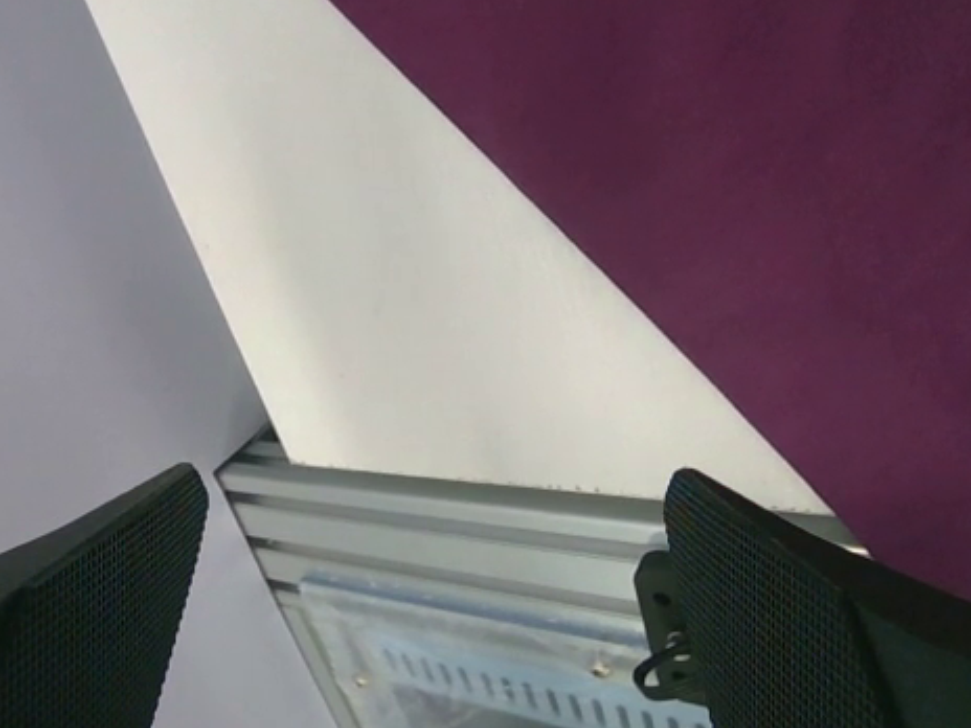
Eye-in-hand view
### The purple cloth at column 787, row 78 is on the left or the right of the end effector? Return JSON.
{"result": "right"}

### Robot, how far forward along the approach axis is the purple cloth at column 787, row 78 from your fingertips, in inches? Return JSON.
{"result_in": 3.6}

